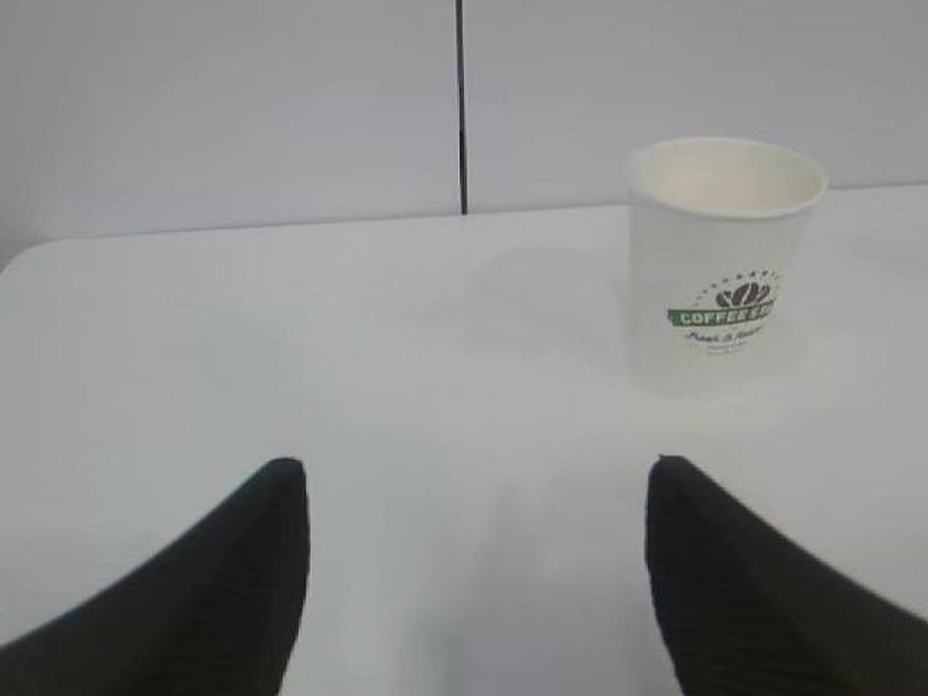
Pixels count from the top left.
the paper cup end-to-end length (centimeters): 10.7
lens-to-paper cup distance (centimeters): 30.9
